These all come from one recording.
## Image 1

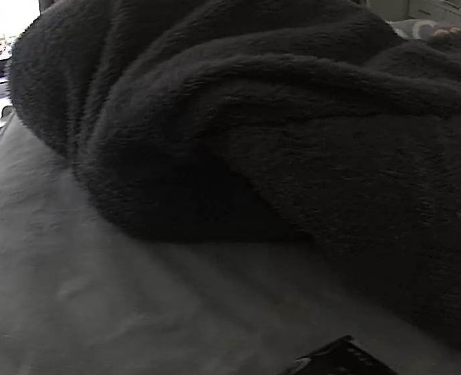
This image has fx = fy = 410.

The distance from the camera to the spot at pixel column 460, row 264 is 0.216 metres.
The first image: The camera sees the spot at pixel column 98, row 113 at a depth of 0.264 metres.
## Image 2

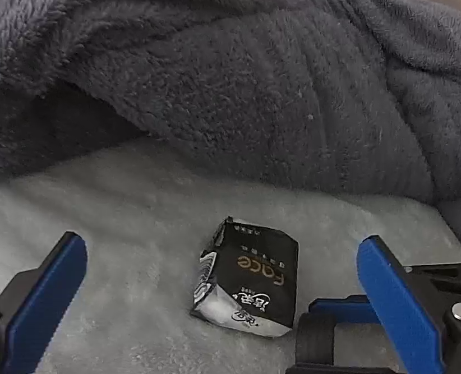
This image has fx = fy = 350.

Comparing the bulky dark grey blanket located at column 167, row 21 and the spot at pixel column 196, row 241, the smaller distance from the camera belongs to the bulky dark grey blanket located at column 167, row 21.
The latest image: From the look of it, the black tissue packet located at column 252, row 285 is 0.190 metres from the camera.
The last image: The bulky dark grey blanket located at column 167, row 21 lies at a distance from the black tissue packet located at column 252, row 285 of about 0.152 metres.
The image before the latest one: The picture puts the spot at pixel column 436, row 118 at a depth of 0.245 metres.
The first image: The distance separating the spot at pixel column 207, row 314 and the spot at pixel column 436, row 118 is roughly 0.197 metres.
